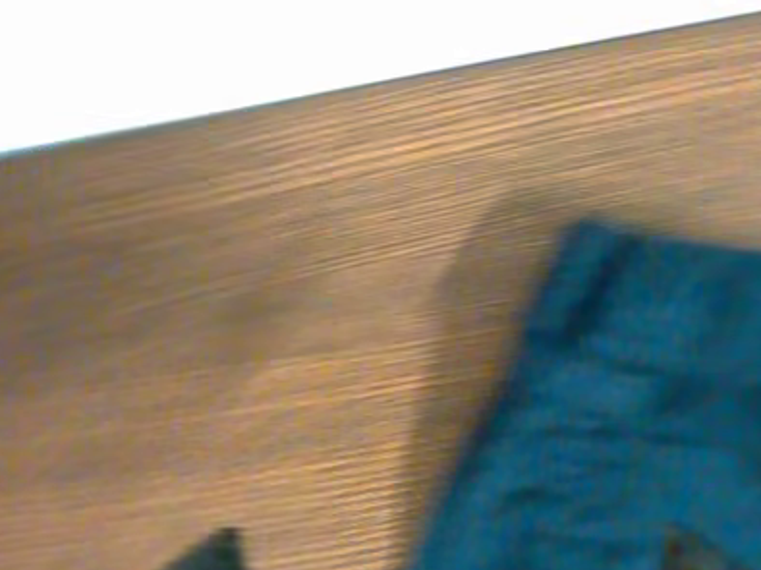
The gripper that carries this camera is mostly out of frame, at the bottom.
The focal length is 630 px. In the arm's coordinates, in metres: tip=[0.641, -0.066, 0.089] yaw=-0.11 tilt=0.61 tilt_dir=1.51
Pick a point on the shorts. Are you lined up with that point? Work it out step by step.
Shorts: pixel (727, 453)
Going straight down, the gripper lands at: (466, 499)
Gap right in the image ≈ 0.078 m
Gap up in the image ≈ 0.015 m
Image right, in the arm's axes = (cos(yaw), sin(yaw)) = (cos(-0.11), sin(-0.11)) = (0.994, -0.110)
Image up, in the arm's axes = (-sin(yaw), cos(yaw)) = (0.110, 0.994)
Move = gap right · image right + gap up · image up = 0.078 · (0.994, -0.110) + 0.015 · (0.110, 0.994) = (0.079, 0.006) m
Target = tip + move = (0.641, -0.066) + (0.079, 0.006) = (0.720, -0.060) m
Distance to move = √(0.079² + 0.006²) = 0.079 m
Lined up (within 0.02 m)? 0.079 ≥ 0.02, so no
